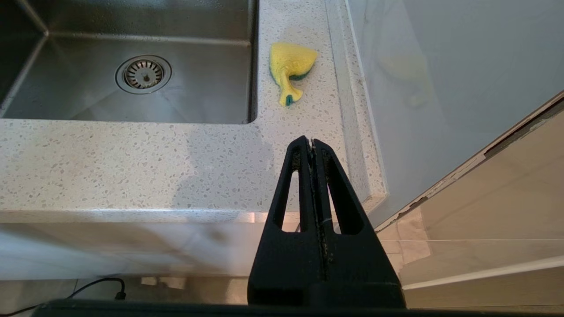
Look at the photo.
Query: in the picture how much farther away the sink seen at [132, 106] is than the sponge seen at [291, 68]
Result: 23.0 cm.
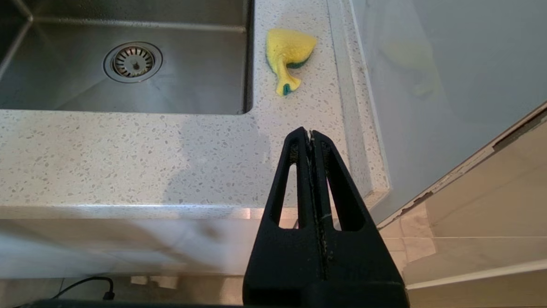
Query: in the picture how much farther away the spot at [219, 88] is than the yellow sponge seen at [289, 53]
Result: 26.1 cm.
